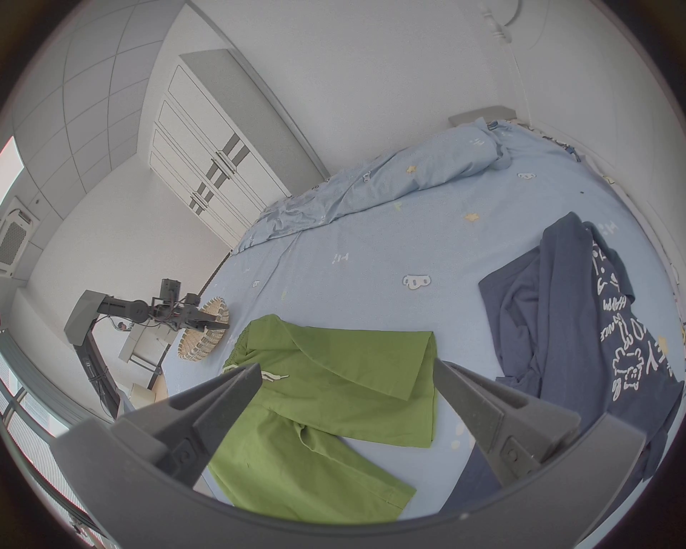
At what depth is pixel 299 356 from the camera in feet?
1.122

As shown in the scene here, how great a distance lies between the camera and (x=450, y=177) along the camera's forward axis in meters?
0.444

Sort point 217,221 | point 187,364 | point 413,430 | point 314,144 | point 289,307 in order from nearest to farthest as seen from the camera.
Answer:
point 413,430 → point 289,307 → point 187,364 → point 314,144 → point 217,221

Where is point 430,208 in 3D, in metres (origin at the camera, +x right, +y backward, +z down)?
(0.226, -0.432, -0.169)

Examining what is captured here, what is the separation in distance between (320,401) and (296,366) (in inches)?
3.93

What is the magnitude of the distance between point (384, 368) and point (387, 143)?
1565 mm

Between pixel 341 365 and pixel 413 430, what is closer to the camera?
pixel 413 430

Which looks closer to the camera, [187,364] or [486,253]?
[486,253]

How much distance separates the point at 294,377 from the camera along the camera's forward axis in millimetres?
314

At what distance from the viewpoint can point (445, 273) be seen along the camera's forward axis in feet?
0.975

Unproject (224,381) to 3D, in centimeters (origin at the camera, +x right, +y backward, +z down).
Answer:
(-5.0, -6.4, 4.5)

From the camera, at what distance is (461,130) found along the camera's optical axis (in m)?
0.472

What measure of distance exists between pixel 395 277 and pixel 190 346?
802 millimetres

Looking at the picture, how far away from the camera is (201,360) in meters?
0.557

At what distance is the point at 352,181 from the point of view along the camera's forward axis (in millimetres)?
680

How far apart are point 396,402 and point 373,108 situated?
1639 millimetres

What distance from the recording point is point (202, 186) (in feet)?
4.939

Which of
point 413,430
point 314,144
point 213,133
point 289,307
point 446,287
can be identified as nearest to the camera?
point 413,430

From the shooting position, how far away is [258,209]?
1.578 meters

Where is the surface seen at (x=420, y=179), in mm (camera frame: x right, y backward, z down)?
(232, -487, -282)

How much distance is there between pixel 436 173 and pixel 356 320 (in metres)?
0.470

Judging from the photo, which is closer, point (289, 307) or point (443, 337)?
point (443, 337)

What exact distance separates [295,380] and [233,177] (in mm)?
1672
